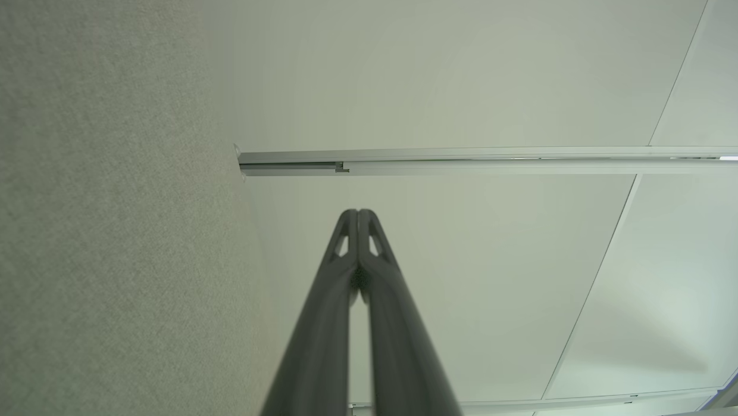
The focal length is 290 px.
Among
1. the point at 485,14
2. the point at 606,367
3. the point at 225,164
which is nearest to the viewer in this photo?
the point at 225,164

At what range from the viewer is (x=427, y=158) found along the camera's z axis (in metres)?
0.711

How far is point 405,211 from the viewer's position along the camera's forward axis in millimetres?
782

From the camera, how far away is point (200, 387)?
0.275 meters

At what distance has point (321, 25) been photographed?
22.36 inches

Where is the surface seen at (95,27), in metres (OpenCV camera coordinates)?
(-0.171, -0.113, 0.167)

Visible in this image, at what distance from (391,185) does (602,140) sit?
51.8 cm

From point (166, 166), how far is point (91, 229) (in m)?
0.083

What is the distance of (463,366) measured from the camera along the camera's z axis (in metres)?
1.117

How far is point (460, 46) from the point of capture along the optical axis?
58.8 cm

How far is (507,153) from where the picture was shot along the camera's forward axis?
2.320ft

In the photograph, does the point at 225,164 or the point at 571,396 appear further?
the point at 571,396

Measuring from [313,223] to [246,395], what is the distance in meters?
0.468

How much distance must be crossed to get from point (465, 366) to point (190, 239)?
1.148 meters

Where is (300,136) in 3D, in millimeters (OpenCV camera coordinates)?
(-161, -171, 681)

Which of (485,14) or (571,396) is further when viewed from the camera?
(571,396)

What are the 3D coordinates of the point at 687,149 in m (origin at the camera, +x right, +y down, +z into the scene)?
(0.797, -0.146, 0.694)

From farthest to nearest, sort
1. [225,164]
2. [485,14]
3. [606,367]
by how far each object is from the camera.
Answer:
[606,367] > [485,14] > [225,164]

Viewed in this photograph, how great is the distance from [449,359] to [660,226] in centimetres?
78.8

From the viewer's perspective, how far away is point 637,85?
0.622 meters

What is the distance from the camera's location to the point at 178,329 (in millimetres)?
245

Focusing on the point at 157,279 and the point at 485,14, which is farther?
the point at 485,14

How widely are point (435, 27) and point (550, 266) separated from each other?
745mm
